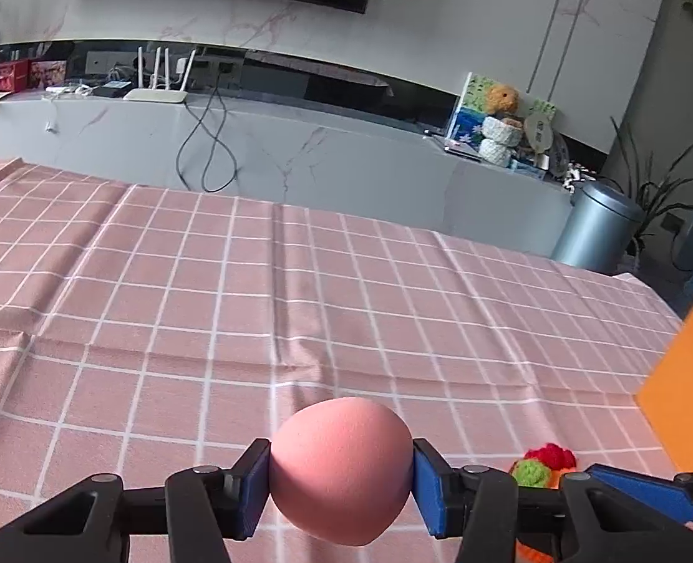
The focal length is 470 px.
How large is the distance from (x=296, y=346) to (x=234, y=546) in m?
0.145

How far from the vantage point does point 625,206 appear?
134.4cm

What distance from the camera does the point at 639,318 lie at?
505 millimetres

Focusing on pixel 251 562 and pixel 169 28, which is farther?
pixel 169 28

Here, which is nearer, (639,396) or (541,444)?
(541,444)

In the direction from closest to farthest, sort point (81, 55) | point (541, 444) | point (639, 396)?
point (541, 444)
point (639, 396)
point (81, 55)

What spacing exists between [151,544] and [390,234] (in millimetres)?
393

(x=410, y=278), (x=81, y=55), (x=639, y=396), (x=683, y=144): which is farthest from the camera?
(x=683, y=144)

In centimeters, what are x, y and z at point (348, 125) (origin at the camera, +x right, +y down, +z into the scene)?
(0.8, -50.8, 144.8)

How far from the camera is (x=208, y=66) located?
55.90 inches

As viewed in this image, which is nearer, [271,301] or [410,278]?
[271,301]

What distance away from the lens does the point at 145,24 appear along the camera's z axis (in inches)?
52.01

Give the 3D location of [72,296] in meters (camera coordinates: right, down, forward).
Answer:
(-0.196, 0.005, 0.293)

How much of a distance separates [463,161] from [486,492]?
4.868 feet

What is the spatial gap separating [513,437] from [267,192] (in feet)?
4.228

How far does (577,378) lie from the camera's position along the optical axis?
0.349 meters

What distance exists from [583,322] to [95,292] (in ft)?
1.485

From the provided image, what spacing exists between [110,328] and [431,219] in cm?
137.4

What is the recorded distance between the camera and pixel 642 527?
64 millimetres

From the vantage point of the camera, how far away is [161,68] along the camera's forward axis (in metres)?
1.378

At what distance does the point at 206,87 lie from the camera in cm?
144.5

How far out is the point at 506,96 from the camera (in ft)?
4.890

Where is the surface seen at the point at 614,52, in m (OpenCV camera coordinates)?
(1.056, -0.958, 1.480)
